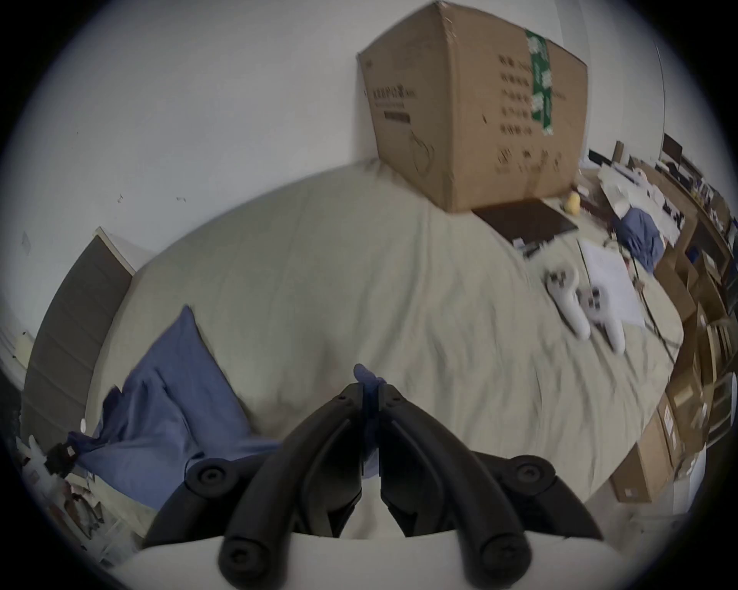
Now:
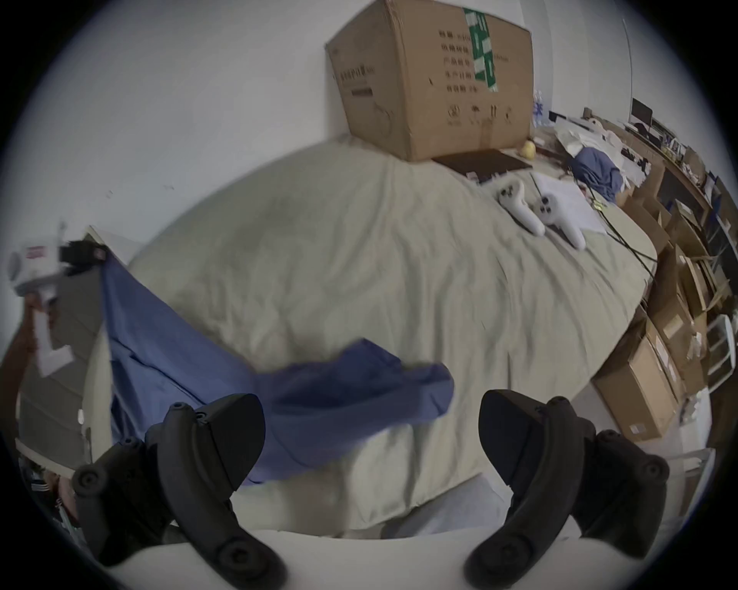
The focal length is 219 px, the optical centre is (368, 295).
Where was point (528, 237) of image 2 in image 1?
[571, 341]
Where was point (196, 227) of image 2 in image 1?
[207, 257]
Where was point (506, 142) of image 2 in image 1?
[550, 191]
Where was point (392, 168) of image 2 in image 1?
[428, 221]
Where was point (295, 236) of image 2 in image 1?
[312, 311]
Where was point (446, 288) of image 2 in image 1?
[478, 416]
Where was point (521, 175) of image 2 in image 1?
[569, 244]
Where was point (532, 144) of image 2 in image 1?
[577, 196]
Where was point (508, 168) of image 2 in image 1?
[555, 232]
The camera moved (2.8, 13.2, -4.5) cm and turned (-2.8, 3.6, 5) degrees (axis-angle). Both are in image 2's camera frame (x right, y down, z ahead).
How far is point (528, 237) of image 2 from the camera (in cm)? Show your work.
Match in image 1: (571, 341)
Lens distortion: too large to triangulate
Depth ≈ 30.3 cm
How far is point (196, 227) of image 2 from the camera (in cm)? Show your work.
Match in image 1: (207, 257)
Lens distortion: too large to triangulate
Depth ≈ 59.3 cm
